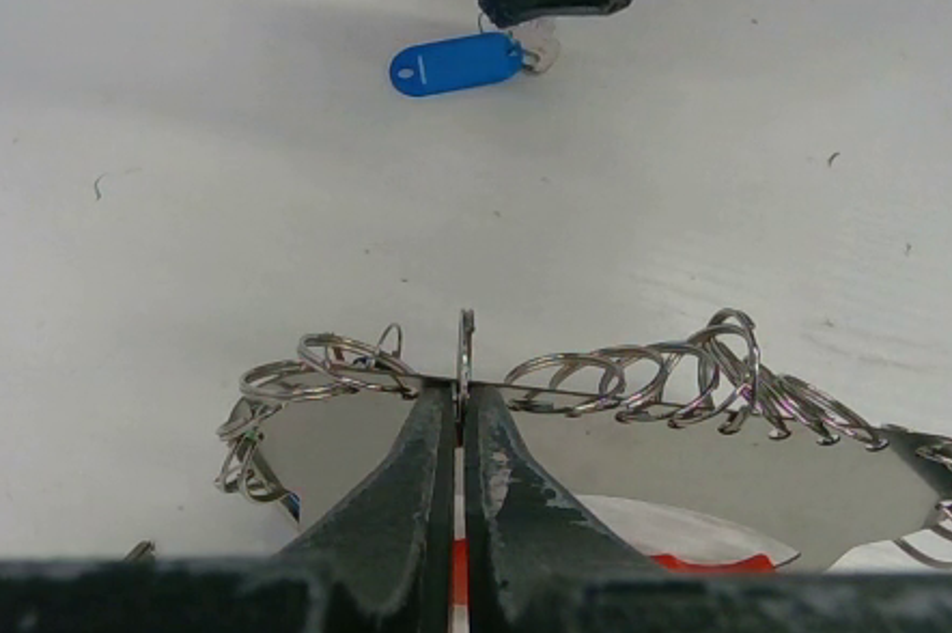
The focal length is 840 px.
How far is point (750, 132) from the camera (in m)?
0.286
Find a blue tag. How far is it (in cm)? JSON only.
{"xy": [453, 63], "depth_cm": 29.7}
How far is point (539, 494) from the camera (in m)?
0.094
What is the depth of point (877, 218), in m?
0.268
